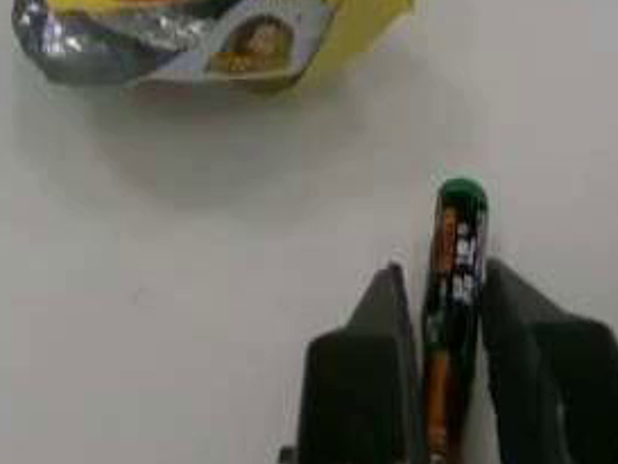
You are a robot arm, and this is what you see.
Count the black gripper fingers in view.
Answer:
Two fingers.
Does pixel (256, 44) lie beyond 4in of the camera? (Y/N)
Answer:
Y.
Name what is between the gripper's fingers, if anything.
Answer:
A dark marker-like stick with orange markings
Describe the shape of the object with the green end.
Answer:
It is long, thin and cylindrical, with a rounded end.
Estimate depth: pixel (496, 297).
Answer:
That's 4.5in.
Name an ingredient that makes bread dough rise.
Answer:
Yeast
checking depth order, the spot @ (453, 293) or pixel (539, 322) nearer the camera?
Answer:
Pretty sure it's pixel (539, 322).
